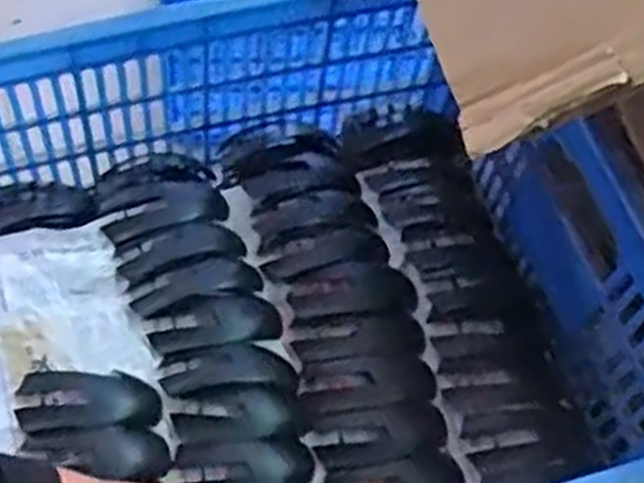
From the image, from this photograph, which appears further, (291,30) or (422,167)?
(422,167)

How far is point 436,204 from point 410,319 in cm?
12.7

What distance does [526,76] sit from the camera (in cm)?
69.8

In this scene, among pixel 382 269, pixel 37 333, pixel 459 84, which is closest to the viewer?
pixel 459 84

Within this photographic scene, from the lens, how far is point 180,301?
83.3 centimetres

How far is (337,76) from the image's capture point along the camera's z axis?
36.32 inches

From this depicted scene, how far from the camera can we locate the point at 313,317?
867mm

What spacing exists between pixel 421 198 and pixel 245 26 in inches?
9.48

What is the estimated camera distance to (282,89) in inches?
35.96

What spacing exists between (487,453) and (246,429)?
21.1 cm

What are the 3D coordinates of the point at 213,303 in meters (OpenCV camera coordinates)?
(-0.097, 0.054, 0.838)

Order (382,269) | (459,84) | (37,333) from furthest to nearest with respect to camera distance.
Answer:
(382,269)
(37,333)
(459,84)

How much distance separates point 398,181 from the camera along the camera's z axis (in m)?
0.95

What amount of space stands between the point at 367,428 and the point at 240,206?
23.4 cm

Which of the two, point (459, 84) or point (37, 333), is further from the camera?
point (37, 333)

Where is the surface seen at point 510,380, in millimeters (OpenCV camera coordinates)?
(161, 122, 861)

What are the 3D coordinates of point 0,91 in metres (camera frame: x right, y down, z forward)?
(-0.268, -0.125, 0.785)

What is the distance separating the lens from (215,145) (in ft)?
3.09

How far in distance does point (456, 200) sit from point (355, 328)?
170 mm

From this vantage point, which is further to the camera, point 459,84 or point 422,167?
point 422,167

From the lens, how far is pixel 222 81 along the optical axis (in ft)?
2.88

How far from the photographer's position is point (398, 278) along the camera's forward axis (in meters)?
0.89

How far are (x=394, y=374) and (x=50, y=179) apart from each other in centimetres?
37.2
